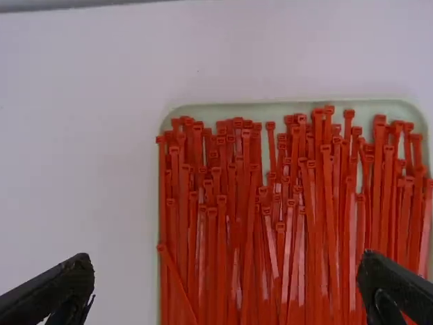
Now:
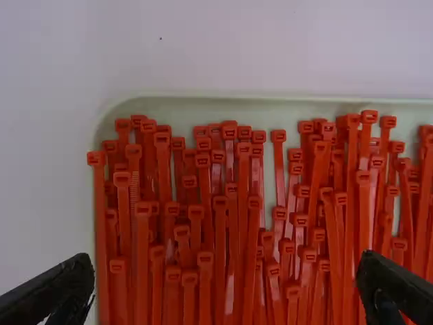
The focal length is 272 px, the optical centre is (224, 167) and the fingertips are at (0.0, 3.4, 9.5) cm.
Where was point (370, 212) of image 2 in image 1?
[335, 174]
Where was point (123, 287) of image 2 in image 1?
[173, 215]
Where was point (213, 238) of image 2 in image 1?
[227, 188]
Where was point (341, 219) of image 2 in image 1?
[313, 178]
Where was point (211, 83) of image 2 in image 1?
[228, 95]
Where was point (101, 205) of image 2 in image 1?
[163, 167]
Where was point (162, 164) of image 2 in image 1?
[197, 143]
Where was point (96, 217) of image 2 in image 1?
[160, 174]
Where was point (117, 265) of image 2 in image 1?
[170, 201]
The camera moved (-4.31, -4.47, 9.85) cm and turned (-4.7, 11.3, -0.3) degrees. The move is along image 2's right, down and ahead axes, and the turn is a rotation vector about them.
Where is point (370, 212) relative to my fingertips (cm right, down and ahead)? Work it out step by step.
Same point in image 1: (335, 174)
Lens distortion: small
Corrected for the turn = (335, 174) rotated by (4.7, -11.3, 0.3) degrees = (276, 152)
Parallax in x = 276 - 370 = -94 px
Pixels from centre = 276 - 224 = 52 px
Depth = (focal length × move right - pixels from centre × move ahead) / parallax = (272 × (-4.31) - 52 × 9.85) / (-94) = (-1172.32 - 512.2) / (-94) = -1684.52 / (-94) = 17.9 cm
Right of the camera = (x - centre x) × depth / focal length = (370 - 224) × 17.9 / 272 = 9.6 cm
Down from the camera = (y - centre y) × depth / focal length = (212 - 167) × 17.9 / 272 = 3.0 cm
From the fingertips = (right, down, depth) - fingertips = (9.6, 3.0, 17.9) - (0.0, 3.4, 9.5) = (9.6, -0.4, 8.4) cm
Between the fingers? no
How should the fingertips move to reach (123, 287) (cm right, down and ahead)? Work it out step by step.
Same point in image 1: (173, 215)
Lens distortion: small
Corrected for the turn = (173, 215) rotated by (4.7, -11.3, 0.3) degrees = (115, 194)
Parallax in y = 194 - 287 = -93 px
Pixels from centre = 194 - 167 = 27 px
Depth = (focal length × move down - pixels from centre × move ahead) / parallax = (272 × (-4.47) - 27 × 9.85) / (-93) = (-1215.84 - 265.95) / (-93) = -1481.79 / (-93) = 15.9 cm
Right of the camera = (x - centre x) × depth / focal length = (123 - 224) × 15.9 / 272 = -5.9 cm
Down from the camera = (y - centre y) × depth / focal length = (287 - 167) × 15.9 / 272 = 7.0 cm
From the fingertips = (right, down, depth) - fingertips = (-5.9, 7.0, 15.9) - (0.0, 3.4, 9.5) = (-5.9, 3.6, 6.4) cm
Between the fingers? no
